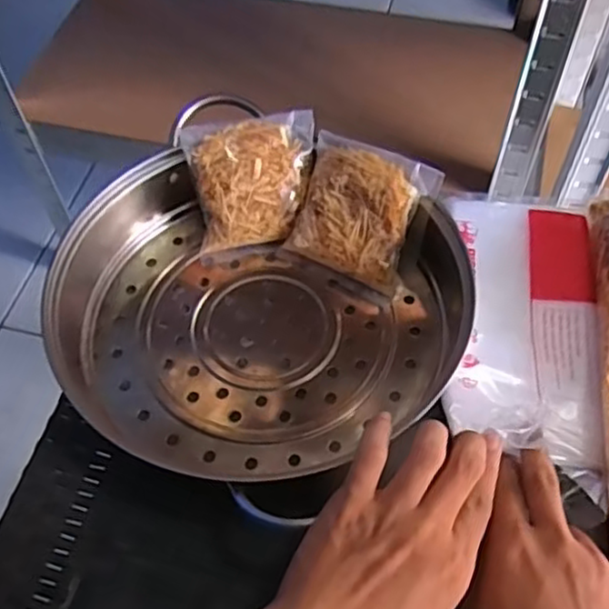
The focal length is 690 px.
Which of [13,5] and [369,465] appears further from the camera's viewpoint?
[13,5]

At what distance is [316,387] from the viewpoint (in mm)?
454

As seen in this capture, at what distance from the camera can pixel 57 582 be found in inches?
15.37

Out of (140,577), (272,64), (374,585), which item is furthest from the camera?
(272,64)

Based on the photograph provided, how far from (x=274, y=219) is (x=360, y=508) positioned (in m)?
0.247

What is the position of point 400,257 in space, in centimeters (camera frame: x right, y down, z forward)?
(6.7, -3.2, 48.8)

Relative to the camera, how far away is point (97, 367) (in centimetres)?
46.9

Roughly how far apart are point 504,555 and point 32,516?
278mm

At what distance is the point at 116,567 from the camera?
0.387 m

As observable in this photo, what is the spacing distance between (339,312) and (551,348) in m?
0.146

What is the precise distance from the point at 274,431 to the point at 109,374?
12.0 centimetres

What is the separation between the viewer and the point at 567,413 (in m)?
0.420

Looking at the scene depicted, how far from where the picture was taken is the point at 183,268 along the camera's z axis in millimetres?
515

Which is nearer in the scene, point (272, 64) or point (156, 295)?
point (156, 295)

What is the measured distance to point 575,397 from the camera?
0.427m

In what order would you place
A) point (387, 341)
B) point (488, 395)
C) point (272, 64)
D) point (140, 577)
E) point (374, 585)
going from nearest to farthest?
point (374, 585) → point (140, 577) → point (488, 395) → point (387, 341) → point (272, 64)

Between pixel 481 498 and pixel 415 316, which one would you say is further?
pixel 415 316

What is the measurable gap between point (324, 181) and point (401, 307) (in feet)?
0.339

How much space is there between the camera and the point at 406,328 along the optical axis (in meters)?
0.476

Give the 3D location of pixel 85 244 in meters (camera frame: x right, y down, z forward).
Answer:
(-0.154, -0.041, 0.498)

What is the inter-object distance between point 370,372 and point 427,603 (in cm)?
18.2

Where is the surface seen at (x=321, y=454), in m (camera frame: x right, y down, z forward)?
(0.011, 0.095, 0.428)

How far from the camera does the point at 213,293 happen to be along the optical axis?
502 millimetres
